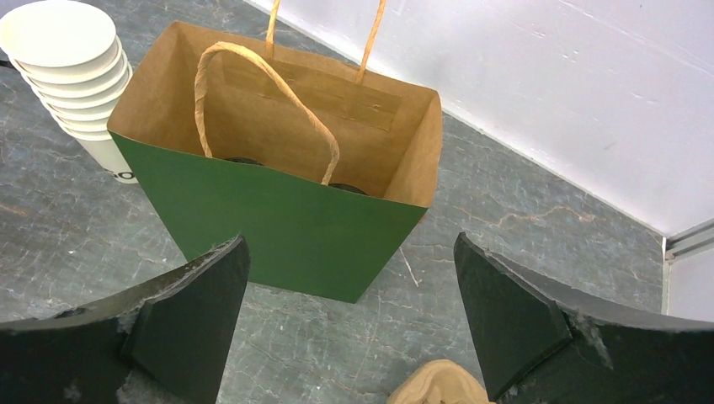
- Quick one: depth of the green paper bag at (278, 218)? I need it in m. Round it. Answer in a sentence.
- The camera is separated from the green paper bag at (278, 218) by 0.29 metres.
- Quick one: depth of the point at (338, 211)? I need it in m. Round it. Answer in a sentence.
- The camera is separated from the point at (338, 211) by 0.26 metres.
- Quick one: depth of the point at (608, 122)? I need it in m. Round it. Answer in a sentence.
- The camera is separated from the point at (608, 122) by 0.57 metres.
- Quick one: depth of the point at (515, 193)? I need it in m. Round it. Answer in a sentence.
- The camera is separated from the point at (515, 193) by 0.61 metres.
- Quick one: depth of the point at (386, 343)? I need it in m. Round it. Answer in a sentence.
- The camera is separated from the point at (386, 343) by 0.45 metres.
- Quick one: depth of the point at (499, 350)? I need it in m. Round it. Answer in a sentence.
- The camera is separated from the point at (499, 350) by 0.10 metres.
- I want to know how far the green paper bag at (278, 218) is from the point at (386, 343). I need it in m. Round it. Answer in a sentence.
- The direct distance between the green paper bag at (278, 218) and the point at (386, 343) works out to 0.25 metres.
